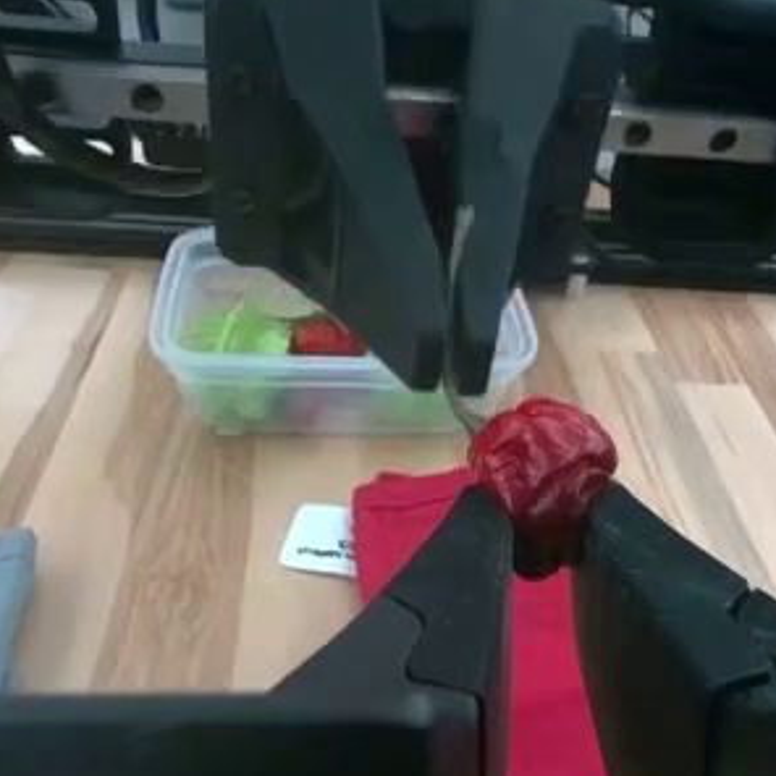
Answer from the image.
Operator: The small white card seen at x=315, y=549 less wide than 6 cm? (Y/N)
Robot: Y
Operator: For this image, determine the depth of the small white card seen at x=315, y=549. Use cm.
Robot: 34.3 cm
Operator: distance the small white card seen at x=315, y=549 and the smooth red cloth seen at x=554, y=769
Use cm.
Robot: 12.7 cm
